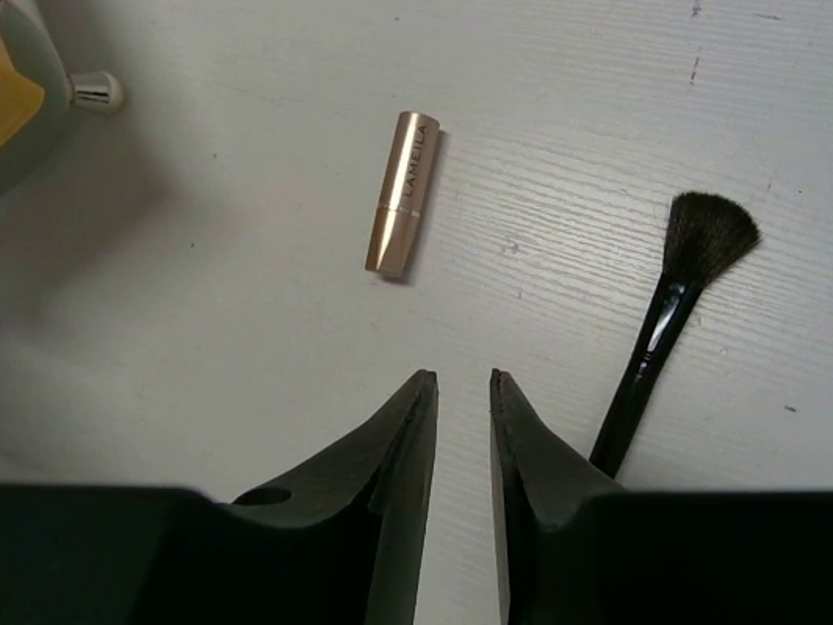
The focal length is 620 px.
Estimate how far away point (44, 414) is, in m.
0.371
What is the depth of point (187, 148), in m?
0.356
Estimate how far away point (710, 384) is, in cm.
26.5
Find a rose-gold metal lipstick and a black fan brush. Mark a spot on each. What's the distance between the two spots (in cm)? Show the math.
Rose-gold metal lipstick: at (403, 195), depth ≈ 29.6 cm
Black fan brush: at (677, 301), depth ≈ 26.6 cm
Gap across the image ≈ 13.3 cm
Depth gap = 29.6 - 26.6 = 3.0 cm
Distance = √(gap across the image² + depth gap²) = √(13.3² + 3.0²) = 13.6 cm
